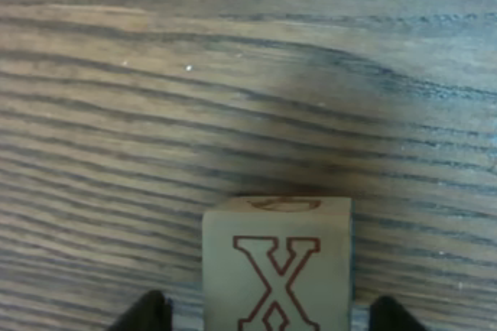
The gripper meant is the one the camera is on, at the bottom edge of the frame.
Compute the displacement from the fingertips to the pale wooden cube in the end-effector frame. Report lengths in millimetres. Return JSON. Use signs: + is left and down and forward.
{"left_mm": 1, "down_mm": -17, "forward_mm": 4}

